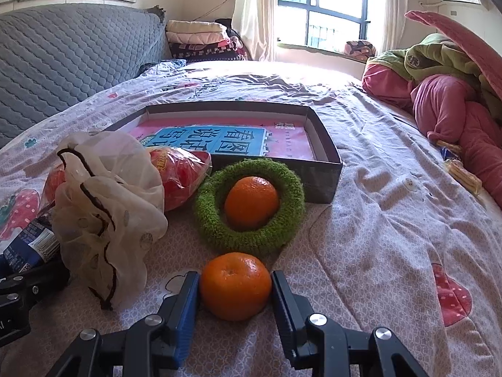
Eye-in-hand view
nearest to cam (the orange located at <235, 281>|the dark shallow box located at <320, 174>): the orange
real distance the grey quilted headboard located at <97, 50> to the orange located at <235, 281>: 125.4 centimeters
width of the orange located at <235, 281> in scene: 3.6 centimeters
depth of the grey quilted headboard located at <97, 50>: 70.2 centimeters
